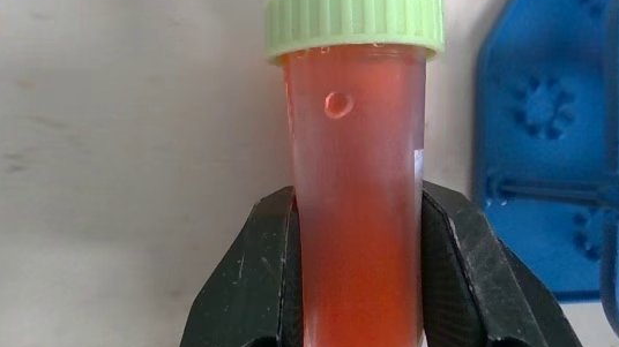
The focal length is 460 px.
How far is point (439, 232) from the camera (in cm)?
7.7
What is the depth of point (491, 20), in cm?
12.4
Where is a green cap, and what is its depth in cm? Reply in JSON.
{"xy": [367, 7], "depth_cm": 7.4}
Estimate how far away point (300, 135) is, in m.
0.08
